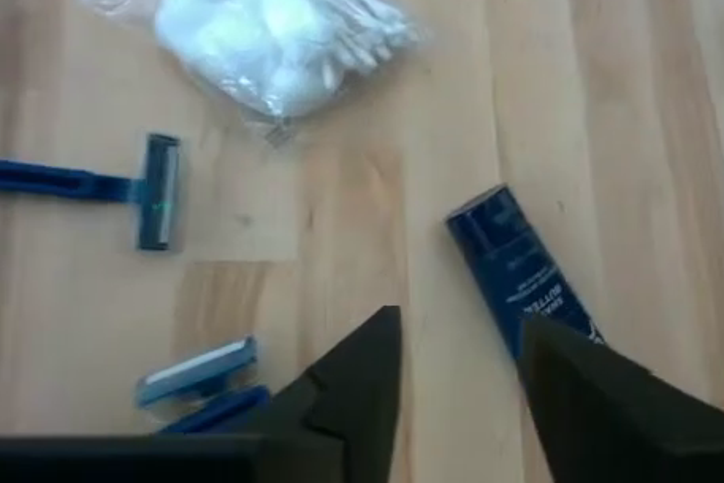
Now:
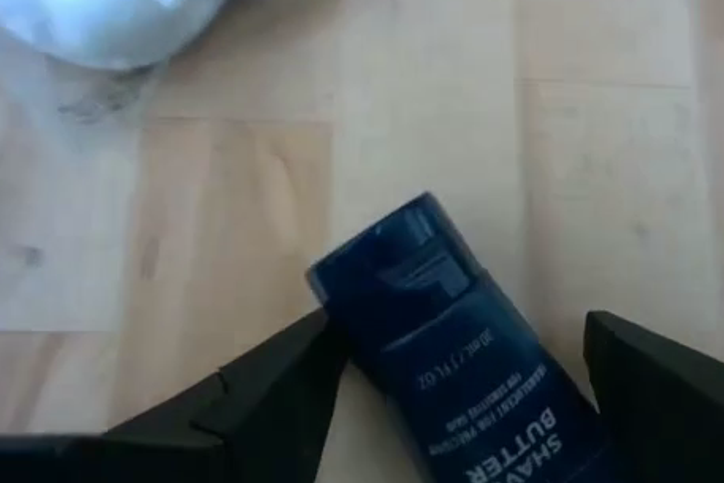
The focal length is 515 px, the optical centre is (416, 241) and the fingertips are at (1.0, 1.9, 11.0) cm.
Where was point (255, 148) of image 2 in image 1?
[362, 161]
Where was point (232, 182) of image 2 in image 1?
[351, 180]
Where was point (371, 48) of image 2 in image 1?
[419, 106]
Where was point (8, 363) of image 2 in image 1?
[240, 280]
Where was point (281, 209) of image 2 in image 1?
[378, 195]
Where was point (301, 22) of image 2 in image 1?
[379, 91]
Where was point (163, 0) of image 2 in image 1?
[327, 85]
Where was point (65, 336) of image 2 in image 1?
[269, 264]
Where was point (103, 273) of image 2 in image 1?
[286, 229]
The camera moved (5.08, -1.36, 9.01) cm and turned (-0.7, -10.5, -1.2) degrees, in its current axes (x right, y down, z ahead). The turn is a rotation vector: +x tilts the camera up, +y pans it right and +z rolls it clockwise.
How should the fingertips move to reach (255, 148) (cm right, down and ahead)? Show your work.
In image 1: (362, 161)
Lens distortion: small
With the camera's turn undone = (362, 161) rotated by (0.7, 10.5, 1.2) degrees = (458, 155)
Shift in x = 458 - 255 = 203 px
Pixels from centre = 458 - 416 = 42 px
Depth = (focal length * move right - pixels from centre * move ahead) / shift = (515 * 5.08 - 42 * 9.01) / 203 = (2616.2 - 378.42) / 203 = 2237.78 / 203 = 11.0 cm
Right of the camera = (x - centre x) * depth / focal length = (255 - 416) * 11.0 / 515 = -3.4 cm
Down from the camera = (y - centre y) * depth / focal length = (148 - 241) * 11.0 / 515 = -2.0 cm
Offset = (right, down, depth) - fingertips = (-3.4, -2.0, 11.0) - (1.0, 1.9, 11.0) = (-4.4, -3.9, 0.0) cm
Between the fingers? no
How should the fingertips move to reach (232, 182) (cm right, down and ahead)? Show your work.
In image 1: (351, 180)
Lens distortion: small
With the camera's turn undone = (351, 180) rotated by (0.7, 10.5, 1.2) degrees = (447, 174)
Shift in x = 447 - 232 = 215 px
Pixels from centre = 447 - 416 = 31 px
Depth = (focal length * move right - pixels from centre * move ahead) / shift = (515 * 5.08 - 31 * 9.01) / 215 = (2616.2 - 279.31) / 215 = 2336.89 / 215 = 10.9 cm
Right of the camera = (x - centre x) * depth / focal length = (232 - 416) * 10.9 / 515 = -3.9 cm
Down from the camera = (y - centre y) * depth / focal length = (182 - 241) * 10.9 / 515 = -1.2 cm
Offset = (right, down, depth) - fingertips = (-3.9, -1.2, 10.9) - (1.0, 1.9, 11.0) = (-4.9, -3.1, -0.1) cm
Between the fingers? no
